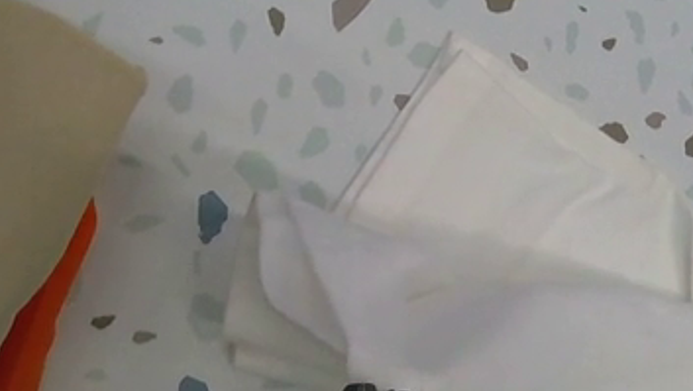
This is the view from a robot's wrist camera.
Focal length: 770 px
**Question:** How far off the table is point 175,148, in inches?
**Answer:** 0.0 inches.

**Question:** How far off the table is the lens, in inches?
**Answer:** 12.8 inches.

